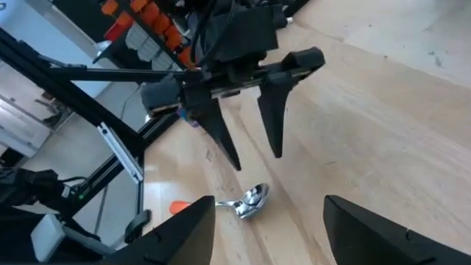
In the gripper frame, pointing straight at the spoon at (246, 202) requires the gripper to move down.
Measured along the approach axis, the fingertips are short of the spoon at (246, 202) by 18 cm.
